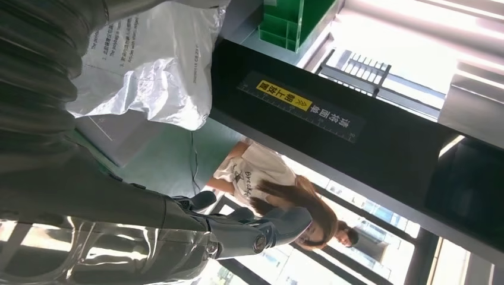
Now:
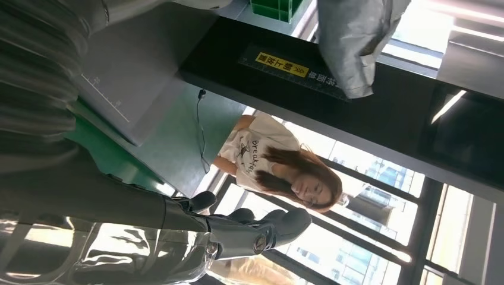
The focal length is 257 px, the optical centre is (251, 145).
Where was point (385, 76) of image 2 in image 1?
[392, 118]
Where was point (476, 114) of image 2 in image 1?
[489, 168]
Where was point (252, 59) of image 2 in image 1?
[253, 86]
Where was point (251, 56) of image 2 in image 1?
[252, 83]
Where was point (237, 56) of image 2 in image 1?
[237, 82]
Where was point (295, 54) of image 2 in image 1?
[298, 85]
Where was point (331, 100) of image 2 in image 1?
[333, 138]
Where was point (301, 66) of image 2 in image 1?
[303, 98]
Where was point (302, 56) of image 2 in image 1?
[305, 88]
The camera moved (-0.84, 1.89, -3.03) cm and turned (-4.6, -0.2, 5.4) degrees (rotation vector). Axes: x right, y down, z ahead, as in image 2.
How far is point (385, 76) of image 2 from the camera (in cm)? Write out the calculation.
Same point in image 1: (392, 118)
Lens distortion: small
Corrected for the turn = (392, 118) rotated by (4.6, 0.2, -5.4) degrees = (391, 83)
Disparity in y = 83 - 76 = 7 px, too small to triangulate
Depth by eye ≈ 39.4 cm
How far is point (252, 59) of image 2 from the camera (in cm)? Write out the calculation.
Same point in image 1: (253, 86)
Lens distortion: small
Corrected for the turn = (253, 86) rotated by (4.6, 0.2, -5.4) degrees = (247, 64)
Disparity in x = 247 - 252 = -5 px, too small to triangulate
Depth by eye ≈ 43.7 cm
